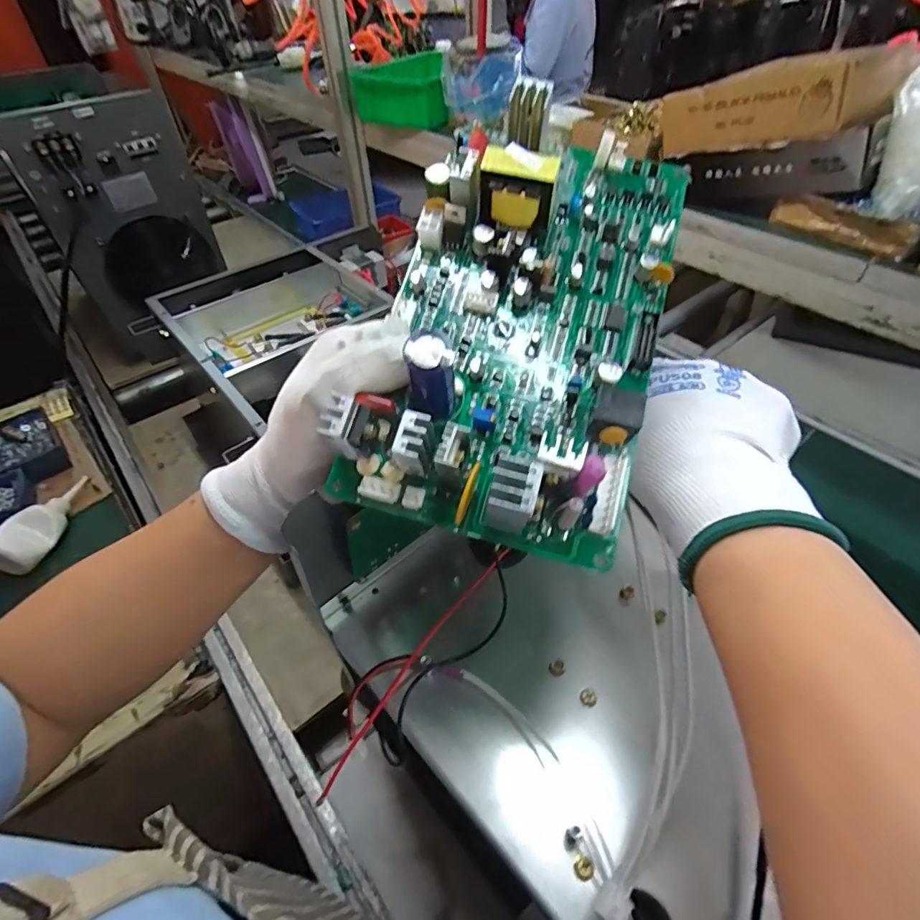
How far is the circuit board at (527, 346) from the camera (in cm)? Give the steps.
Edges: (607, 128), (514, 550)
Real size ≈ 18.1 cm
Size in the image = √((607 − 514)² + (550 − 128)²) = 432 px
Focal length ≈ 500 px
Depth = focal length × real size / size in the image = 500 × 18.1 / 432 = 20.9 cm
